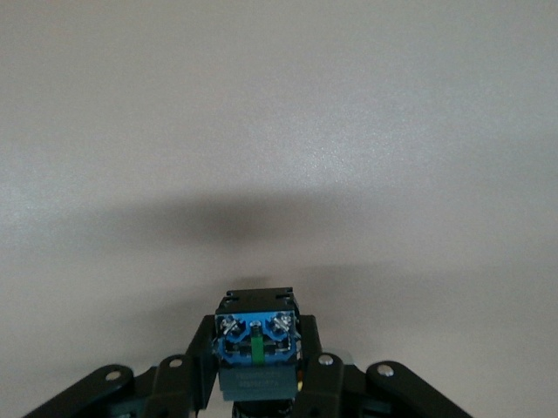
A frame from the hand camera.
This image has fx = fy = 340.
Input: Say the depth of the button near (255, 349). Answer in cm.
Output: About 13.3 centimetres.
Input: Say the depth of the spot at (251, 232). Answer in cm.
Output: About 19.3 centimetres.
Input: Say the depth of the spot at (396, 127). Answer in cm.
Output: About 18.7 centimetres.
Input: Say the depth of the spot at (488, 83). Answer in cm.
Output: About 18.4 centimetres.
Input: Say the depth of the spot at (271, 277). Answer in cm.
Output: About 19.5 centimetres.
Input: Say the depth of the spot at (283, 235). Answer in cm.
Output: About 19.3 centimetres.
